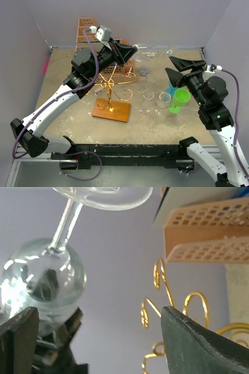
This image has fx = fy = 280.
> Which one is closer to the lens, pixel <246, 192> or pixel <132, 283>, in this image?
Pixel <246, 192>
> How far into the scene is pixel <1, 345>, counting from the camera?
9.1 cm
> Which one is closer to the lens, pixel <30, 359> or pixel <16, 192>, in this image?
Pixel <30, 359>
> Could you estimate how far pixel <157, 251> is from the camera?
95.8 cm
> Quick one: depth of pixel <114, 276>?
92.1 cm
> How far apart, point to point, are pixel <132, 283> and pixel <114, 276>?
6.5 cm
